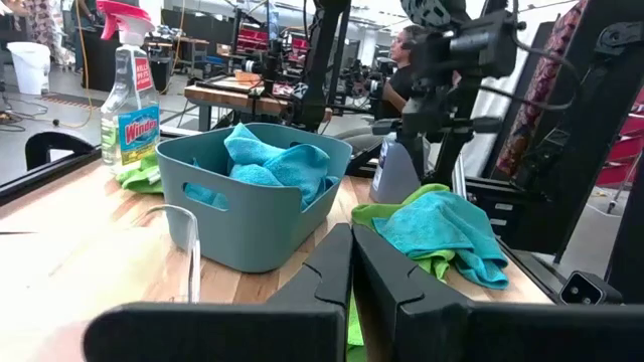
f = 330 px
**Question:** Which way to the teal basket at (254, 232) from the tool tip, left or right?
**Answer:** left

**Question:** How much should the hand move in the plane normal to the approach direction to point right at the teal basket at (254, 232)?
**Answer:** left by 90 millimeters, then down by 122 millimeters

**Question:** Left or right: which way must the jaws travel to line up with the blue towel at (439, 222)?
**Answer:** right

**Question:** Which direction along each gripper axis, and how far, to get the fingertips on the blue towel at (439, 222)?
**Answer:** right by 158 millimeters, then down by 162 millimeters, then forward by 335 millimeters

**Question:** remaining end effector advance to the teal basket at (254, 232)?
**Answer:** 229 millimeters

